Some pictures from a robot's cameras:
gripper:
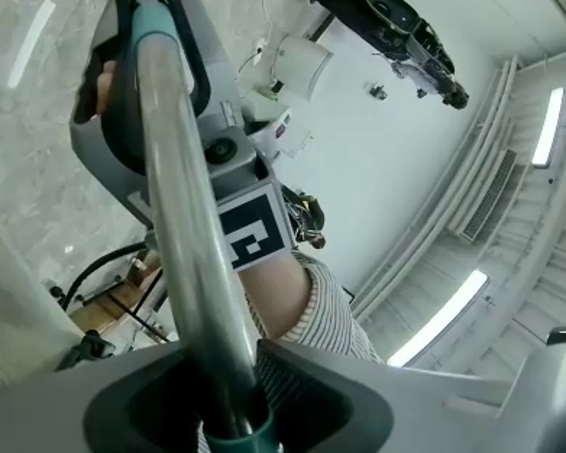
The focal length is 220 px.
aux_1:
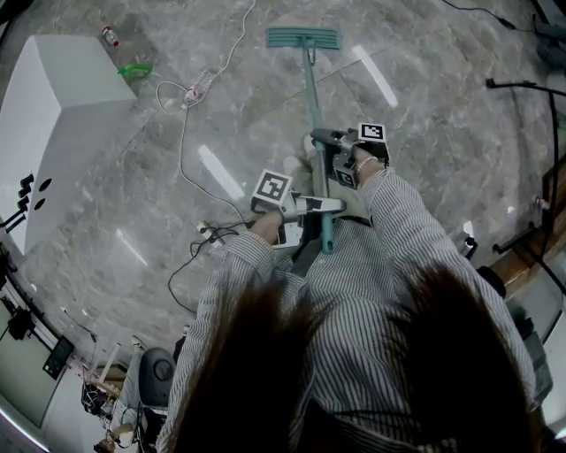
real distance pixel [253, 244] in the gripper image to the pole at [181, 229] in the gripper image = 55 mm
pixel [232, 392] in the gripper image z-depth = 81 mm
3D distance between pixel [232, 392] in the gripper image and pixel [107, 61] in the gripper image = 174 mm
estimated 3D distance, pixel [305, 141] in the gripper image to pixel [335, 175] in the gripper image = 565 mm
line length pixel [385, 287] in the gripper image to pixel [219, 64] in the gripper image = 3205 mm
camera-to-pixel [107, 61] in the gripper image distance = 73 mm
